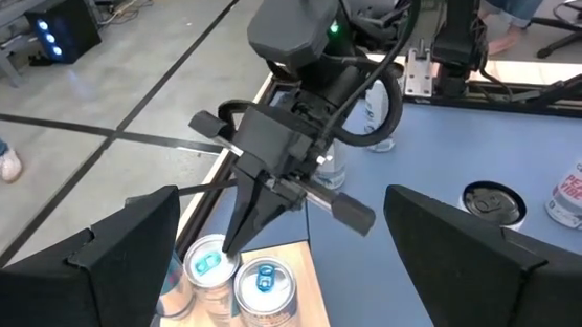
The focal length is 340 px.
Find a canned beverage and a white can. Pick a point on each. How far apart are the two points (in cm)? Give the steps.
Canned beverage: pixel (264, 278), depth ≈ 29.0 cm
White can: pixel (564, 205), depth ≈ 44.7 cm
Difference in the image plane ≈ 40.7 cm
Depth difference = 44.7 - 29.0 = 15.7 cm
Total distance = sqrt(difference in the image plane^2 + depth difference^2) = sqrt(40.7^2 + 15.7^2) = 43.6 cm
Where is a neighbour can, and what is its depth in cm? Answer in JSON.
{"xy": [490, 200], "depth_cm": 33.4}
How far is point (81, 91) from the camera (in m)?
2.80
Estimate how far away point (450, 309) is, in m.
0.08
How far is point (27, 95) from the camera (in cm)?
290.0
